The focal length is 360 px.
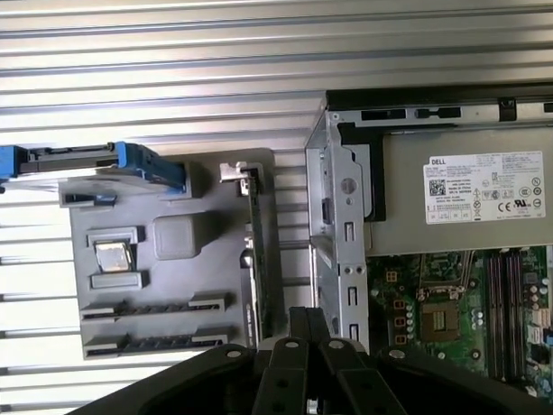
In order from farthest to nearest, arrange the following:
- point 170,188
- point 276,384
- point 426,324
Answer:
1. point 426,324
2. point 170,188
3. point 276,384

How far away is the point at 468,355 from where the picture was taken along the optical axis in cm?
36.8

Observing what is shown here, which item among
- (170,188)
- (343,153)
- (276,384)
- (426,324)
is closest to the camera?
(276,384)

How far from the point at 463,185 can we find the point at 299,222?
18.5 centimetres

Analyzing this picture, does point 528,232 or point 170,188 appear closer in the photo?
point 528,232

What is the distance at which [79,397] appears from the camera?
382mm

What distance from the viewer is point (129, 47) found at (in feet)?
1.24

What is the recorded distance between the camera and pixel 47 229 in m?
0.38

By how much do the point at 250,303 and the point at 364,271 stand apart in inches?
4.98

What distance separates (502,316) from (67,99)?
510 mm

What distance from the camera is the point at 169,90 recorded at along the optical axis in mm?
378

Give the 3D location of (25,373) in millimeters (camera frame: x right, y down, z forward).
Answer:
(-270, 178, 383)

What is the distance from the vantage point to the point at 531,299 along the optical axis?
0.35 metres

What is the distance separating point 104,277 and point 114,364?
0.10 meters

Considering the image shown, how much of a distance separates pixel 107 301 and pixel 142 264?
5.3cm

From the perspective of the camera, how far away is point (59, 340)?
1.251 feet

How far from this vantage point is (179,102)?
378 millimetres

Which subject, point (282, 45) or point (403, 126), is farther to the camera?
point (282, 45)

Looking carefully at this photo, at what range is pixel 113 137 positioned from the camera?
0.38 meters

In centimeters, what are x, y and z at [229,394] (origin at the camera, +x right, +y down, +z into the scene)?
(-1.3, 5.4, 10.2)

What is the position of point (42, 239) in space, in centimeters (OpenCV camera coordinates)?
(-24.9, 3.4, 38.0)

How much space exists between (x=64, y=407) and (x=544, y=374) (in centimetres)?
51.2
